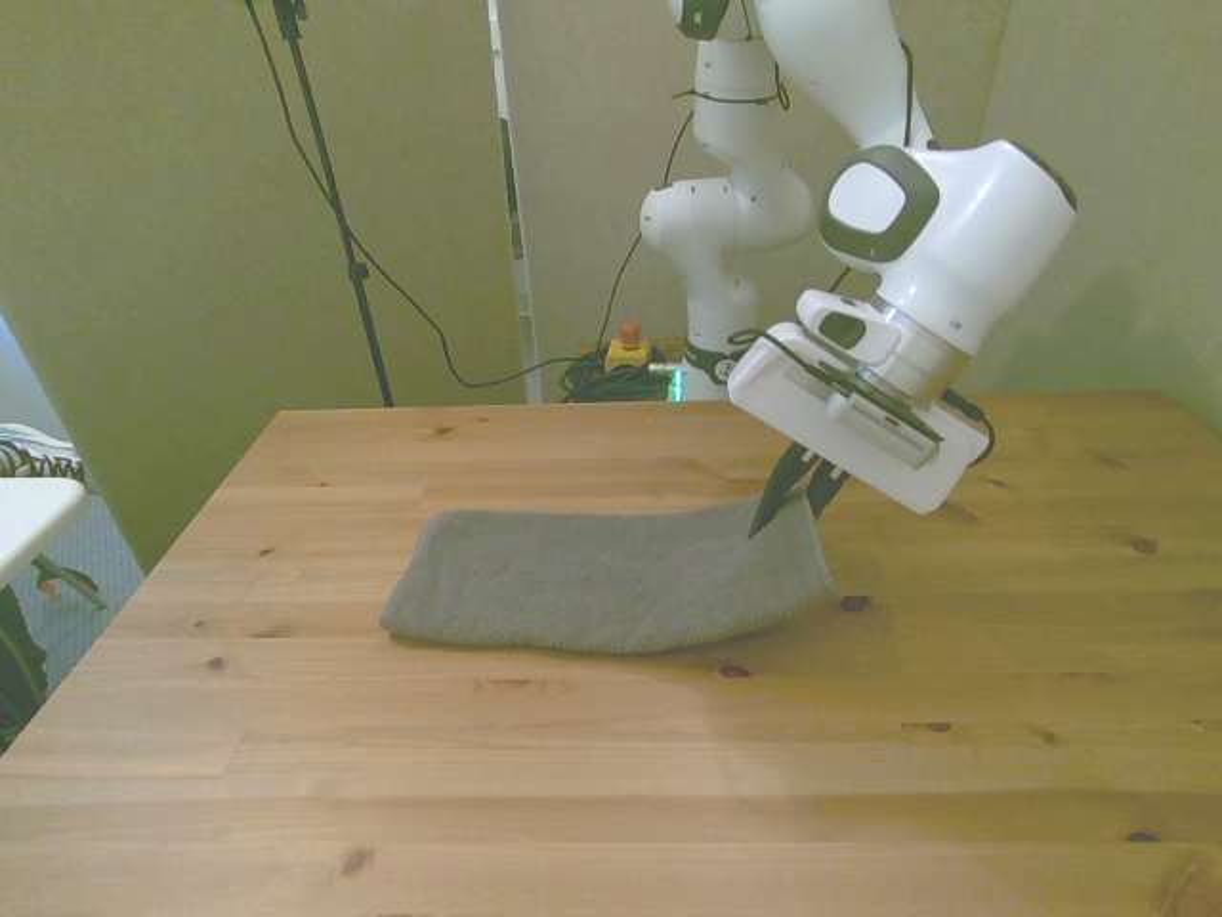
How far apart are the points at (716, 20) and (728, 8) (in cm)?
1.6
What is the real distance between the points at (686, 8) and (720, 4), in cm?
3.6
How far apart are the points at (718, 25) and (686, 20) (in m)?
0.04
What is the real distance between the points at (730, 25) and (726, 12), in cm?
1.9
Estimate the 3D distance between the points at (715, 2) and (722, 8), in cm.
2.1
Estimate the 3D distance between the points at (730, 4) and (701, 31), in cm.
4.3
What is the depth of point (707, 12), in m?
0.79
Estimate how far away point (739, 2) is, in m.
0.78
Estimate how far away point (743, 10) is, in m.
0.80
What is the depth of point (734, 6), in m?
0.79
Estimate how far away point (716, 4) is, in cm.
77.8
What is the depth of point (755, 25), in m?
0.81
